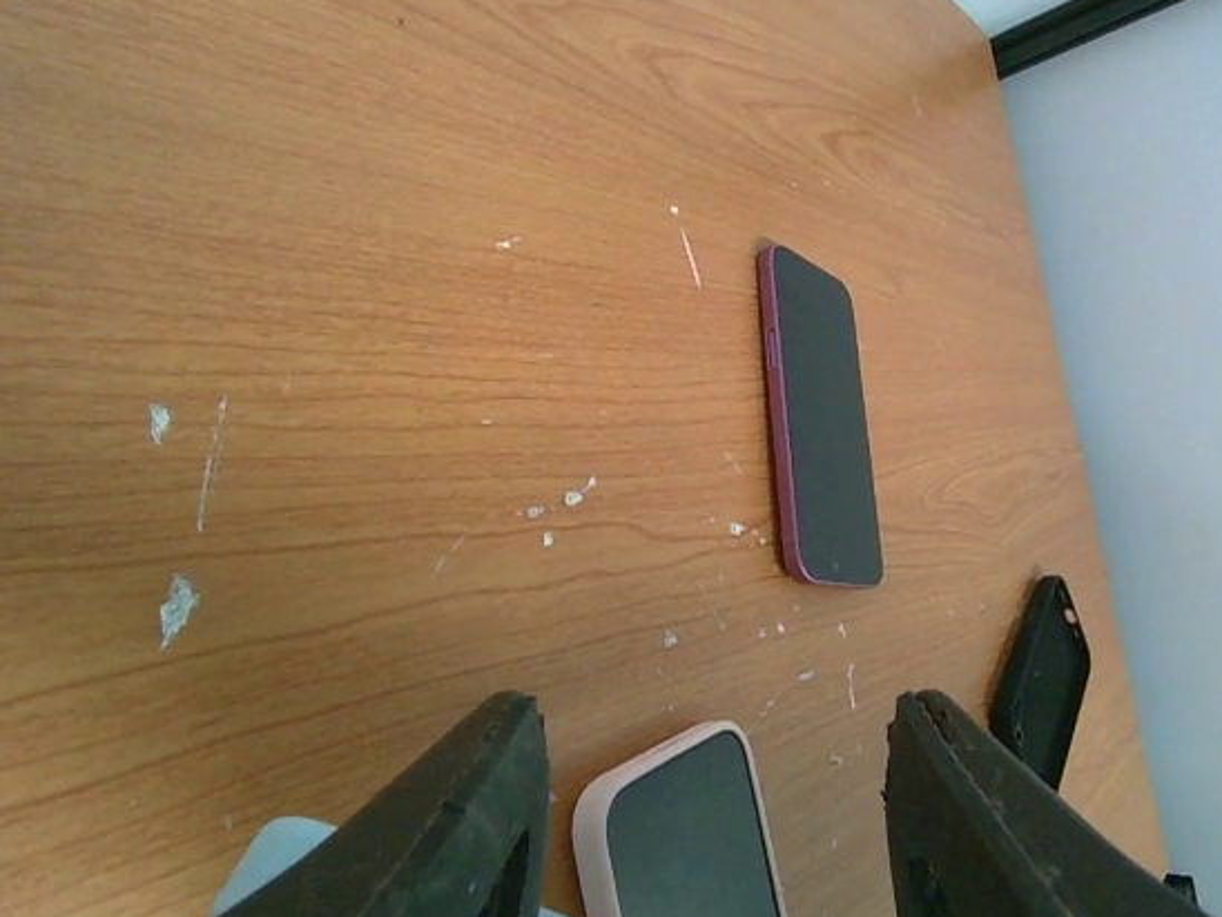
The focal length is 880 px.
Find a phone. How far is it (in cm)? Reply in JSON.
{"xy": [830, 536], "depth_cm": 36.0}
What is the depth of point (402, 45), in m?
0.25
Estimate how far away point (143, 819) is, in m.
0.16
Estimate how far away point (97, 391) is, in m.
0.17
